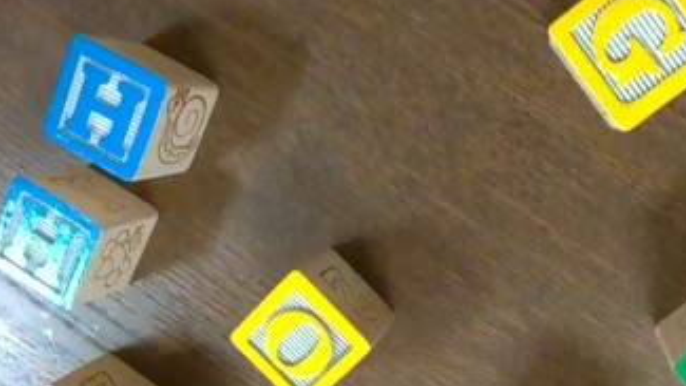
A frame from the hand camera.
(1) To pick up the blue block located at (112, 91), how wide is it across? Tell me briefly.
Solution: Looks like 0.029 meters.
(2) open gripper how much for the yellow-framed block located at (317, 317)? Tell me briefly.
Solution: 0.029 meters
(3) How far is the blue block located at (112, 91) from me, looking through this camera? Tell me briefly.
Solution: 0.182 meters, roughly.
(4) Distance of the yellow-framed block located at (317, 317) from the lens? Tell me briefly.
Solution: Around 0.187 meters.
